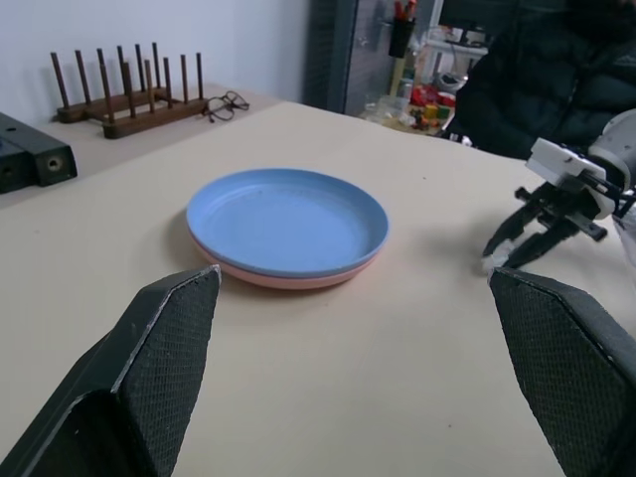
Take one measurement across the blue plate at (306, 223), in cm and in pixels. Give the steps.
Actual size: about 18.7 cm
Opposite edges: (188, 223), (388, 223)
Size in the image = 388 - 188 = 200 px
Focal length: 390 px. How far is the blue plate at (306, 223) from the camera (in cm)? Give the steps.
Depth = focal length * actual size / size in the image = 390 * 18.7 / 200 = 36.5 cm
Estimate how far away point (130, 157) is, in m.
0.513
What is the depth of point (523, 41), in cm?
96.8
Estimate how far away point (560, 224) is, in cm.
35.5
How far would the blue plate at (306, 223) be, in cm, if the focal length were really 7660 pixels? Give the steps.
Depth = focal length * actual size / size in the image = 7660 * 18.7 / 200 = 716.2 cm
